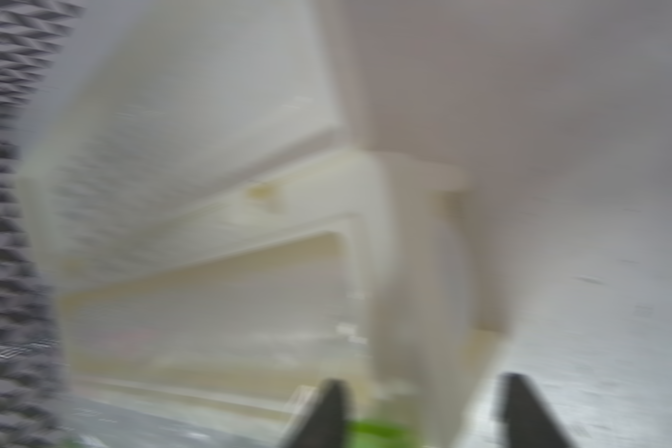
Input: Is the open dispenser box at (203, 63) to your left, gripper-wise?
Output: yep
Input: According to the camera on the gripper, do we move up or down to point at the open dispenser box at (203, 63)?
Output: up
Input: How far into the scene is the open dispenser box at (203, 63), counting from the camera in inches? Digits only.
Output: 5.4
